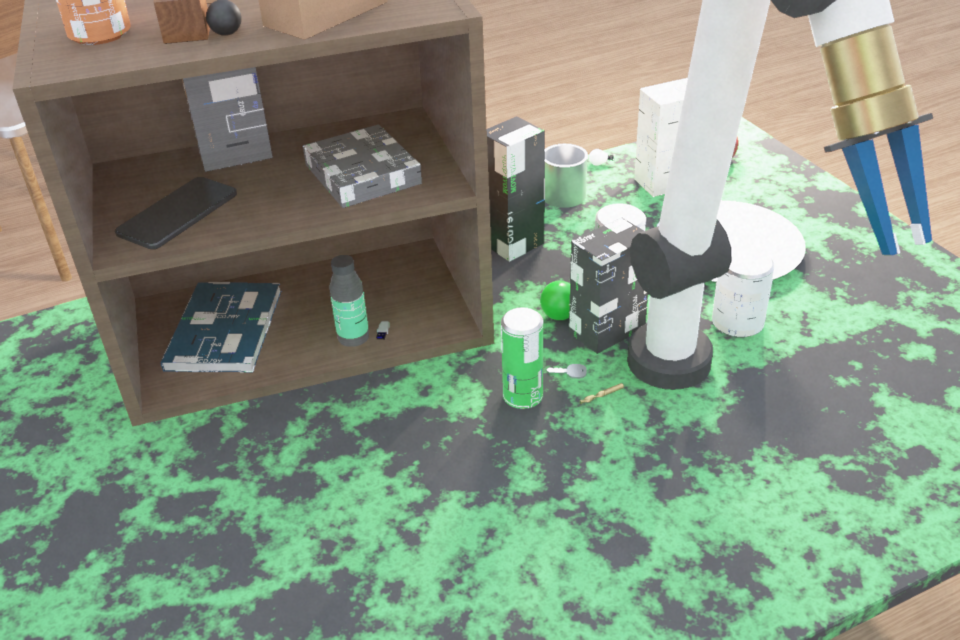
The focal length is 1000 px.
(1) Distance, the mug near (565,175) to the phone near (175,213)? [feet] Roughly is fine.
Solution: roughly 2 feet
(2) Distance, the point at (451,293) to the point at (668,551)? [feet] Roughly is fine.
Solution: roughly 2 feet
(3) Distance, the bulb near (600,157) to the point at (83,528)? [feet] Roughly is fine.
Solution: roughly 3 feet
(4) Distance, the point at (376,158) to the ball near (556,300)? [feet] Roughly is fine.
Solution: roughly 1 foot
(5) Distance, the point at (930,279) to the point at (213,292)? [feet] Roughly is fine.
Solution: roughly 4 feet
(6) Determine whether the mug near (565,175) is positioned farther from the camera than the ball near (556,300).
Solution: Yes
